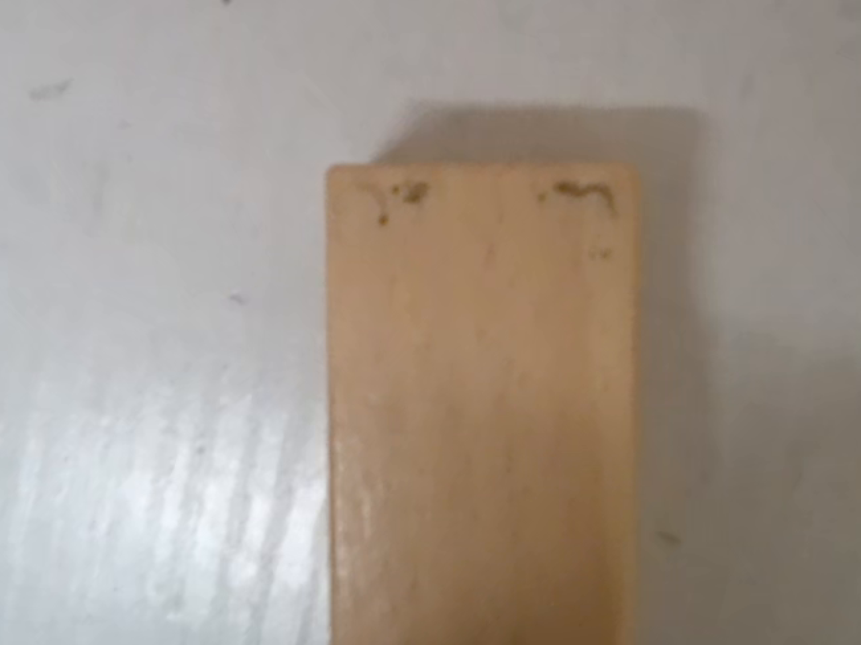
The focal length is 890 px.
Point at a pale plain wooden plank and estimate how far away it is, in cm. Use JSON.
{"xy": [480, 262], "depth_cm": 8.3}
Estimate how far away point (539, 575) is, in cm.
8.3
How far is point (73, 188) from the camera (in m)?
0.104
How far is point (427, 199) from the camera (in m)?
0.083
